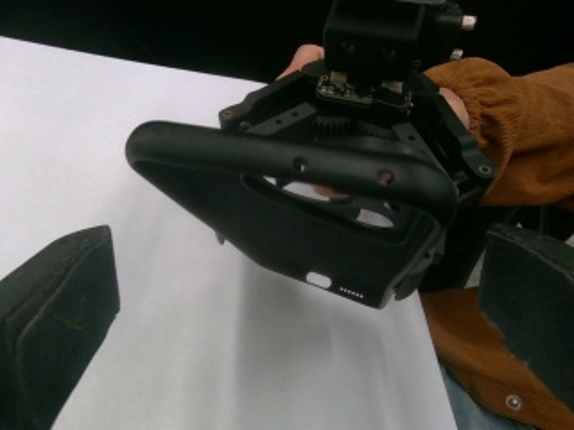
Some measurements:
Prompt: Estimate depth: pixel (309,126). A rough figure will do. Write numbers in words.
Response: Twenty centimetres.

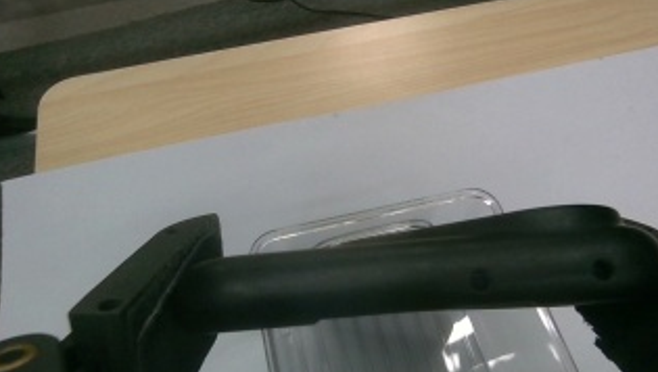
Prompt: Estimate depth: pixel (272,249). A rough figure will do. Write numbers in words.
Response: Twenty-five centimetres.

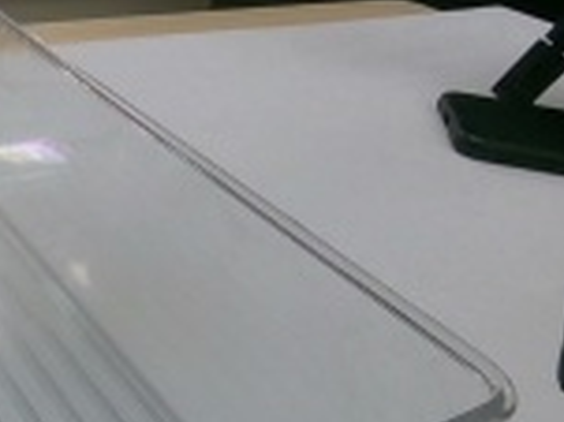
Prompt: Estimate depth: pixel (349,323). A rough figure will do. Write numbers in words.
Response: Seventeen centimetres.

